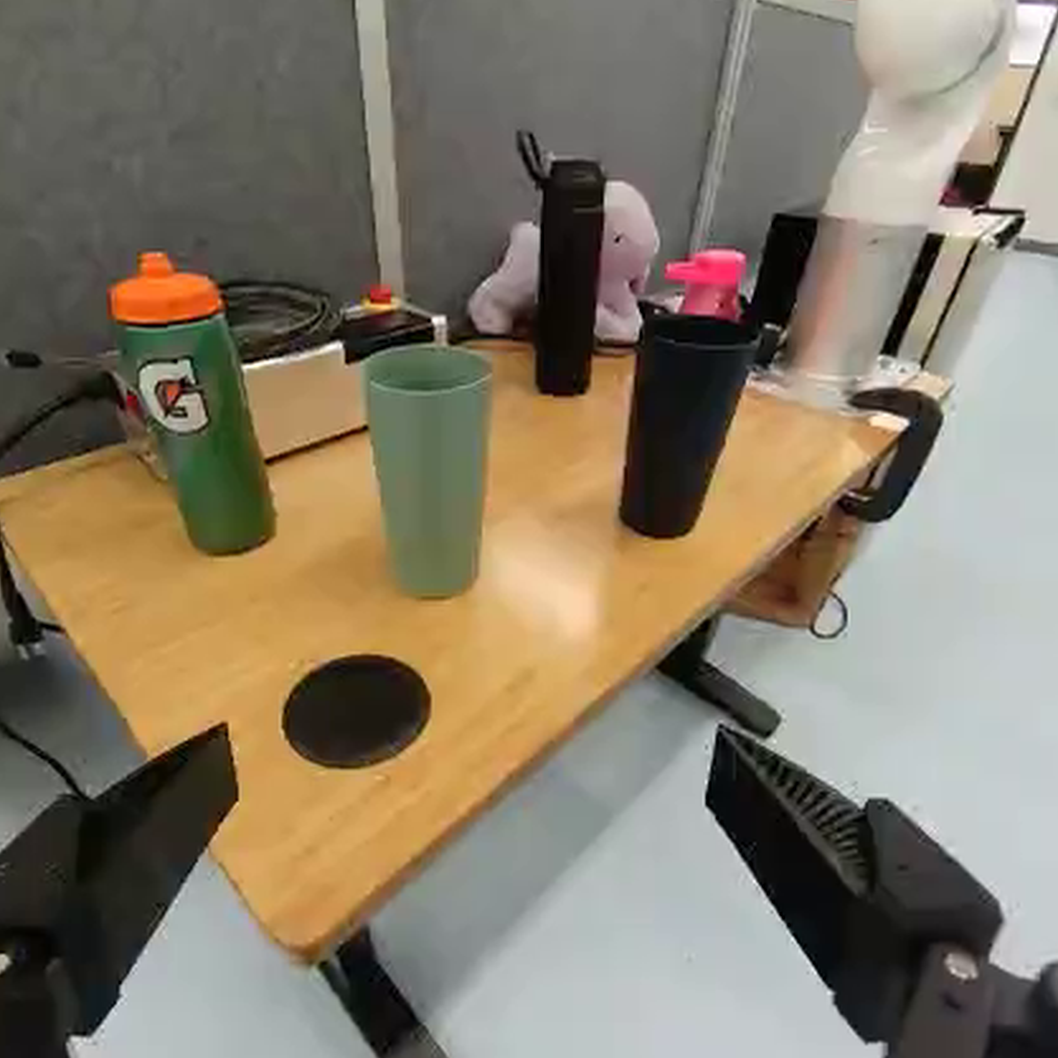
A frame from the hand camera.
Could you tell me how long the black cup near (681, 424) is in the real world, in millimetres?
180 mm
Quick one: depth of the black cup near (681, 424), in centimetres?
46.5 cm
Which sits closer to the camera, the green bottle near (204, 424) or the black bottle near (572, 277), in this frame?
the green bottle
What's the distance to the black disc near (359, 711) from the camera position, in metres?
0.378 m
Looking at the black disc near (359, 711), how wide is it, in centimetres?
9.1 cm
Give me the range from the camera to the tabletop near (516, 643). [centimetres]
43.3 cm
